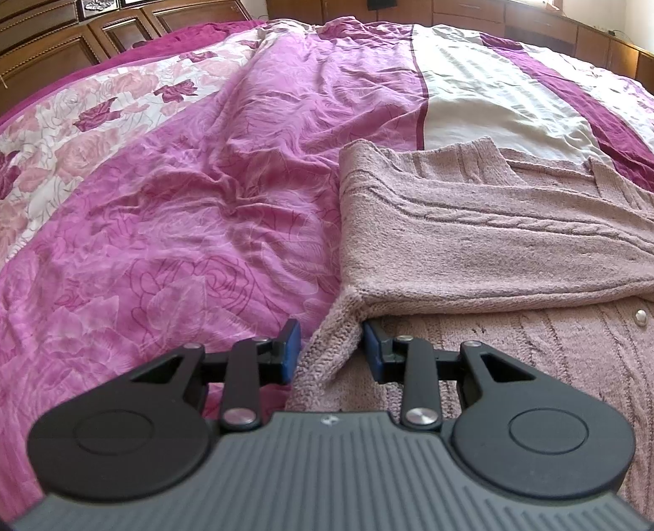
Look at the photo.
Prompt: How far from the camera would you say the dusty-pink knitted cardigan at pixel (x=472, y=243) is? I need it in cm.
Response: 19.5 centimeters.

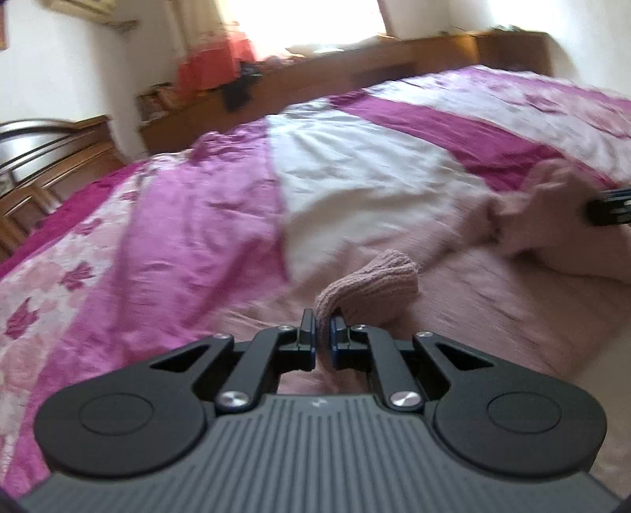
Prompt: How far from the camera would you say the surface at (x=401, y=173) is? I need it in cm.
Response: 44.2 centimeters.

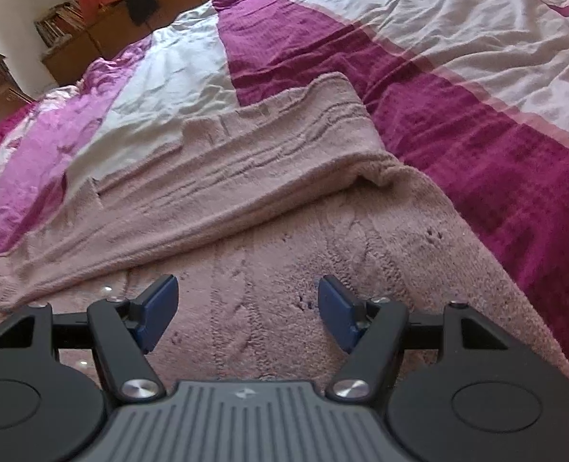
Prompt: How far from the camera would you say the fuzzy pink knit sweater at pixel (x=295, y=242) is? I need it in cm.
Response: 20.5 centimeters.

